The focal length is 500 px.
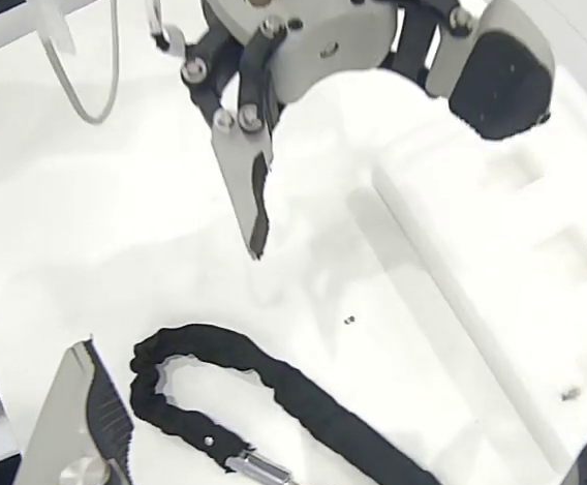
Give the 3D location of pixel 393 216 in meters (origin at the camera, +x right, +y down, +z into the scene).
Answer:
(0.088, -0.024, 0.453)

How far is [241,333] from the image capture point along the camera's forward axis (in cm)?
42.9

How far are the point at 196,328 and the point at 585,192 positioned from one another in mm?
349

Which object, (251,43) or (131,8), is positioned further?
(131,8)

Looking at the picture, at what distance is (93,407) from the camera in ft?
0.34

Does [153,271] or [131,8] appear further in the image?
[131,8]

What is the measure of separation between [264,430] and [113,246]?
0.719 feet

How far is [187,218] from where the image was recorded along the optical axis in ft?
1.58

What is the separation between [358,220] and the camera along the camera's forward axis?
455 millimetres

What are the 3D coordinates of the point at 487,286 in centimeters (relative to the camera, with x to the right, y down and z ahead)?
(15.2, 3.4, 37.9)

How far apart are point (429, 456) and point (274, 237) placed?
9.15 inches

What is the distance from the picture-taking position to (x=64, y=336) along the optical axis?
1.480 feet

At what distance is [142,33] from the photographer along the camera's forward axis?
22.69 inches

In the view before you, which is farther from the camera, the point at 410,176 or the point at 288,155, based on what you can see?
the point at 288,155

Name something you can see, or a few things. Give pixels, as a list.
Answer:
- chain (354, 436)

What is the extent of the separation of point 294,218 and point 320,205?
0.03 metres

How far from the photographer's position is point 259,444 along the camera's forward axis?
1.276 feet

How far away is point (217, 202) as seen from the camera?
1.586 feet
